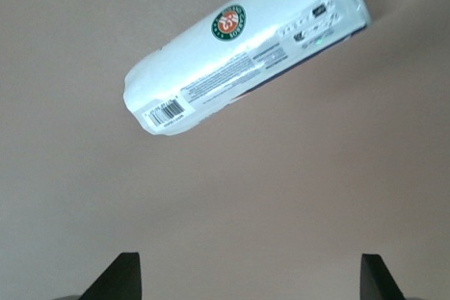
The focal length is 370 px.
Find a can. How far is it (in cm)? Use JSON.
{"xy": [307, 7], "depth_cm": 26.7}
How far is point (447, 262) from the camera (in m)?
0.427
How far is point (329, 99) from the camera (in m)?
0.366
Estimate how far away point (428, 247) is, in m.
0.421
